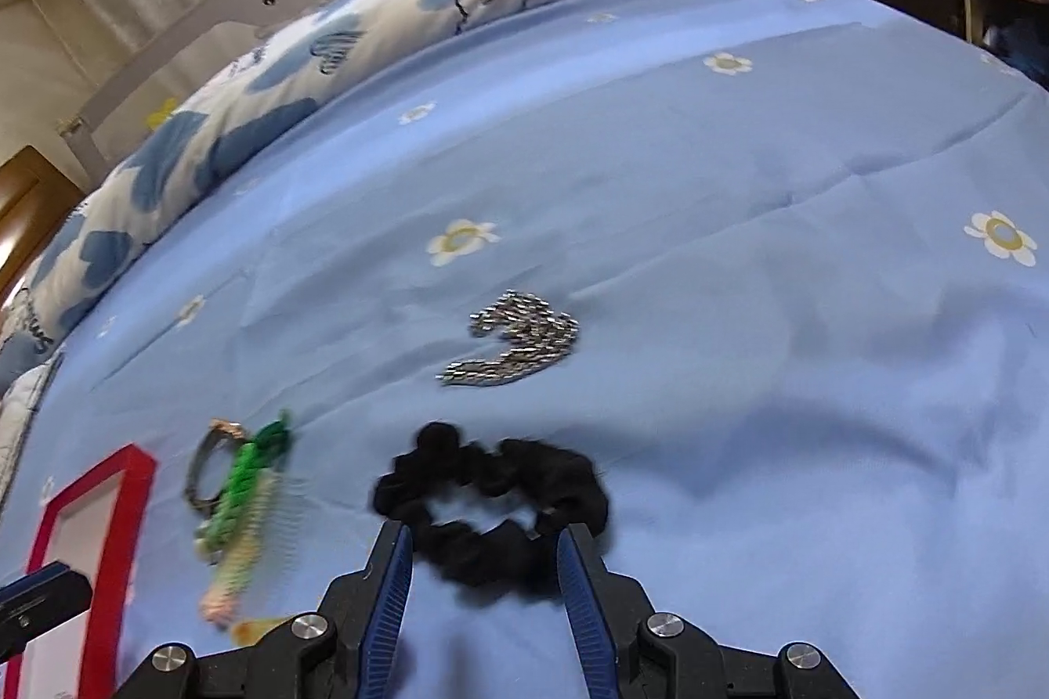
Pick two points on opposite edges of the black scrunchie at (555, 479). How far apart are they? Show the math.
True size ≈ 5.4 cm
Edge pixels: (474, 586), (502, 440)
Size in the image = √((502 − 474)² + (586 − 440)²) = 149 px
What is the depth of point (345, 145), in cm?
52.0
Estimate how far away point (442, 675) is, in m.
0.148
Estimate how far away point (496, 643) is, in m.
0.148
